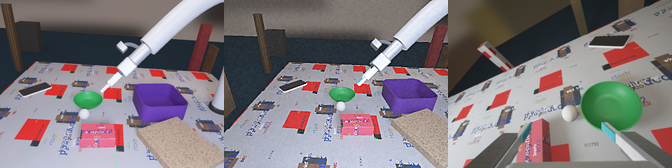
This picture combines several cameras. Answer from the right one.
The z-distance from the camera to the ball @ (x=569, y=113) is 24.4 cm.
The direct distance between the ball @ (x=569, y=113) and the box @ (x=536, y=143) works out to 10.5 cm.
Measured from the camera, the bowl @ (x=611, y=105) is 24.8 cm away.
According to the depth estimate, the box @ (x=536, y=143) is 23.4 cm from the camera.
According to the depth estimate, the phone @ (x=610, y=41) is 38.7 cm from the camera.
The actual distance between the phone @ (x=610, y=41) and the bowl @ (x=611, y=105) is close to 26.6 cm.
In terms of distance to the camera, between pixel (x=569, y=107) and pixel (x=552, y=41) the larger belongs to pixel (x=552, y=41).
